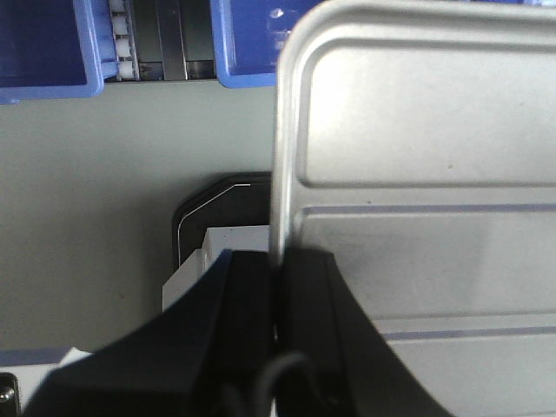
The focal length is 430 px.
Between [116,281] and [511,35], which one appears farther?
[116,281]

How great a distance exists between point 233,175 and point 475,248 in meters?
0.804

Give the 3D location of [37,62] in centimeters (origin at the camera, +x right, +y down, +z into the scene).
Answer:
(-37.5, -20.8, 70.5)

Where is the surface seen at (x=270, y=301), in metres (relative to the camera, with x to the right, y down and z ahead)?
(0.001, 0.025, 0.096)

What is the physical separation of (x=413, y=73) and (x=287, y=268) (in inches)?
2.36

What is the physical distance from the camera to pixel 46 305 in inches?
43.00

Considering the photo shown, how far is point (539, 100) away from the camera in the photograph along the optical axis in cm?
11.8

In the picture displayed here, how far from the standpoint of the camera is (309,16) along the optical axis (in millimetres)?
112

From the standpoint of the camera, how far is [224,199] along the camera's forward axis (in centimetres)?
85.5

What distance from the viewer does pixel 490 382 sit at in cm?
16.9

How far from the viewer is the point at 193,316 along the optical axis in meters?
0.083

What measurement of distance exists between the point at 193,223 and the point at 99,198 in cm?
29.6

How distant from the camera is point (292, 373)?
0.077 meters

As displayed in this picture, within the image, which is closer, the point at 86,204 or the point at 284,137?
the point at 284,137

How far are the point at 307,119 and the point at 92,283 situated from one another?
1.097 m

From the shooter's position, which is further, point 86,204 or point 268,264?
point 86,204

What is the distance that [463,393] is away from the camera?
17.0 cm

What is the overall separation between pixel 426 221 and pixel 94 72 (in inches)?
21.27

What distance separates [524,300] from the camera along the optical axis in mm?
152

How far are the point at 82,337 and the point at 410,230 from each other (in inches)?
45.58

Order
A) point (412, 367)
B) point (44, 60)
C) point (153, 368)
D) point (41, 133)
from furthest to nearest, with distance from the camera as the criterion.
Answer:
point (41, 133) > point (44, 60) > point (412, 367) > point (153, 368)

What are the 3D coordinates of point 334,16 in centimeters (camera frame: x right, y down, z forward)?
(1.7, -4.5, 11.2)

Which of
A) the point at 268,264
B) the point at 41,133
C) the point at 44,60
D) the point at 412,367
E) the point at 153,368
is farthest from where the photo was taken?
the point at 41,133
